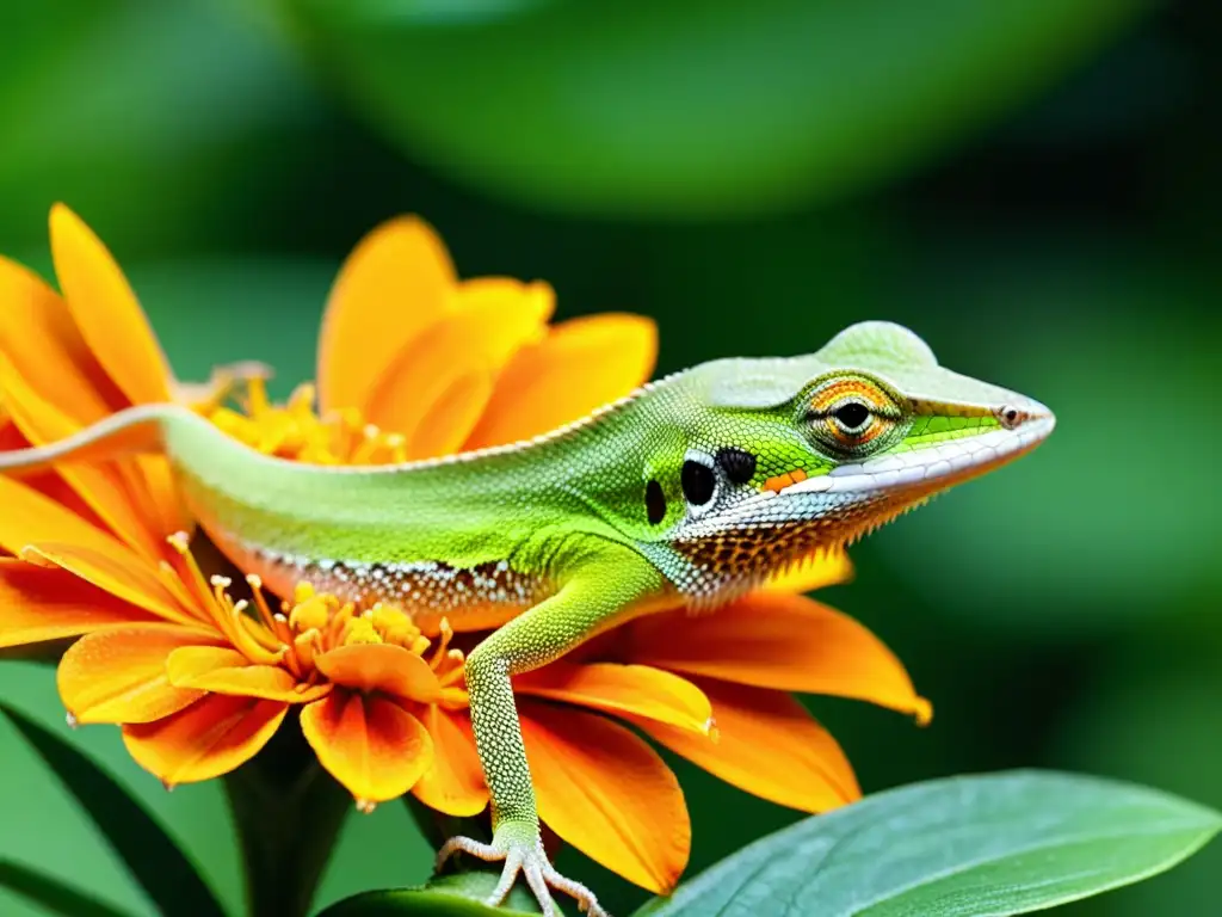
the orange petal at 778,650 depth: 11.1 cm
